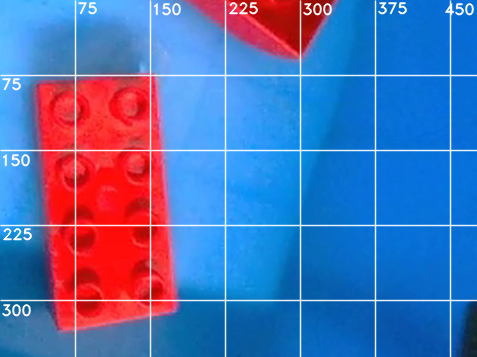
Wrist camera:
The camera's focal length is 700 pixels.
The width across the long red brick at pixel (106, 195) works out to 1.3 inches.
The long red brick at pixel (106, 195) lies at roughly 7.2 inches from the camera.
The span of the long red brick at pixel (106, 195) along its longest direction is 2.5 inches.
